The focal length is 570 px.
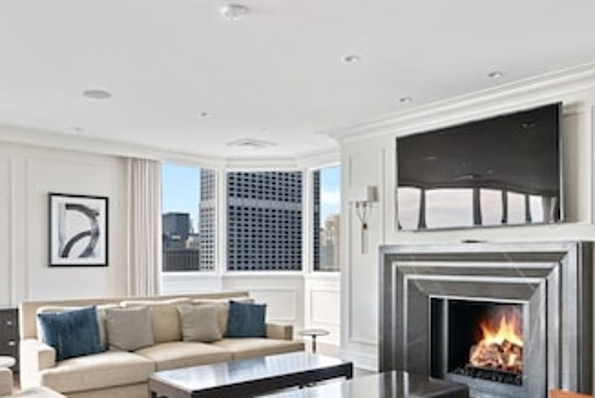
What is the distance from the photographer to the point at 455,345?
5.03 metres

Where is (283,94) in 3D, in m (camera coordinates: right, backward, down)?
(-0.10, -4.95, -0.87)

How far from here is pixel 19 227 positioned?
638cm

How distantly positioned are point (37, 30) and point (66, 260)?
11.9 feet

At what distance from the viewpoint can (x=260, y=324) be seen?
5.39 metres

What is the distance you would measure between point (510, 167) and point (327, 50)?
179cm

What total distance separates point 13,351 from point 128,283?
1629mm

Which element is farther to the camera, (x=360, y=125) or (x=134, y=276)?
(x=134, y=276)

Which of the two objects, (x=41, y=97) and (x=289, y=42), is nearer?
(x=289, y=42)

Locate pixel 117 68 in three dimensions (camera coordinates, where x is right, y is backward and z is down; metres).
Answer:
(-1.30, -4.35, -0.93)

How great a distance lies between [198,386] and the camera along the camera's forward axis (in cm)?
341

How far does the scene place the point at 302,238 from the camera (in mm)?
7753

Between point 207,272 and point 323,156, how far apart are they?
2.22m

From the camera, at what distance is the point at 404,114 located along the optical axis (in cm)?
544

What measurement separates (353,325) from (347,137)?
2.00 metres

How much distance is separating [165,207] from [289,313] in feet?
7.05

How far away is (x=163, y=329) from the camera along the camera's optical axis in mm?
5080

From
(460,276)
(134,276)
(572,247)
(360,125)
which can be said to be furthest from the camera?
(134,276)

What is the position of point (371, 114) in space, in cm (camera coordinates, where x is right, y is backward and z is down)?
(72, -555, -79)

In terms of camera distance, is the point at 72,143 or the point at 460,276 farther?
the point at 72,143

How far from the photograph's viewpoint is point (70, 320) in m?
4.46

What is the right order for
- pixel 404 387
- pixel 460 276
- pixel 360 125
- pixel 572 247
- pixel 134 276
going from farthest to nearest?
pixel 134 276
pixel 360 125
pixel 460 276
pixel 572 247
pixel 404 387

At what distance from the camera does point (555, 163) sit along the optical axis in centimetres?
426
